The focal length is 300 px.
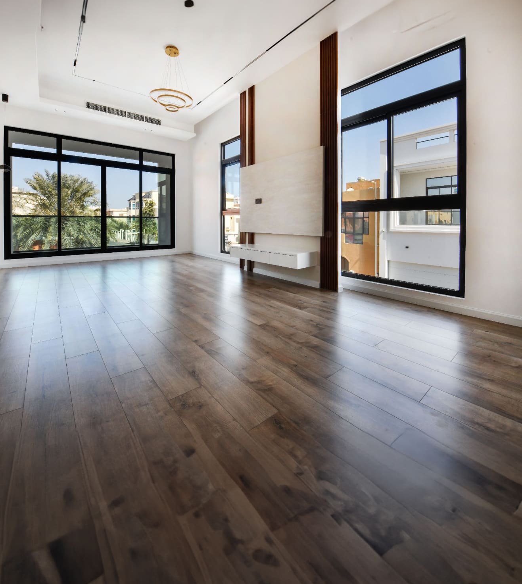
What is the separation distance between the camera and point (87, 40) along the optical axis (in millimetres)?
4834

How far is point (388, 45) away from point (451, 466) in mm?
4867

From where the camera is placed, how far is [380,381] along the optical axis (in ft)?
6.92

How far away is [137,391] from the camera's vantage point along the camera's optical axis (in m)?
2.00

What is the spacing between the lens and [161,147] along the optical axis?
875 cm

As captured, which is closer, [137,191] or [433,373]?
[433,373]

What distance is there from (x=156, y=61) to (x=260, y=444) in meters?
6.61

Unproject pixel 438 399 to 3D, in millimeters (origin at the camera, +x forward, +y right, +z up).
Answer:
(1895, 1090, -652)

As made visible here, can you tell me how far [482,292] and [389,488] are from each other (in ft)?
9.75

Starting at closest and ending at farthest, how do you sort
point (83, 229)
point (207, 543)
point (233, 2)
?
point (207, 543) → point (233, 2) → point (83, 229)

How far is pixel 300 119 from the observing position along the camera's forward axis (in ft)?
16.7

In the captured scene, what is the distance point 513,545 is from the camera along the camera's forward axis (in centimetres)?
105

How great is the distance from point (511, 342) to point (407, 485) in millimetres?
2221

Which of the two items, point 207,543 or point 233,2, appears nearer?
point 207,543

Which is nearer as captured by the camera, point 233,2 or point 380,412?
point 380,412

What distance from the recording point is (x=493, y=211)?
3.17 meters

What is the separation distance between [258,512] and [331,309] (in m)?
2.87

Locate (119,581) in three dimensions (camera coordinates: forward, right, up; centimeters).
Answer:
(96, -42, -86)

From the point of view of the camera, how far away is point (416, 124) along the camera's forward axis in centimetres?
436

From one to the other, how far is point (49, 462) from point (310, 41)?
5970 millimetres

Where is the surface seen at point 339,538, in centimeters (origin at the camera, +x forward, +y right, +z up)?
(108, 27, -83)

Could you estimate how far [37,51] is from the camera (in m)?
4.73

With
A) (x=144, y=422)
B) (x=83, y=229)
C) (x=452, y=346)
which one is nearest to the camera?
(x=144, y=422)
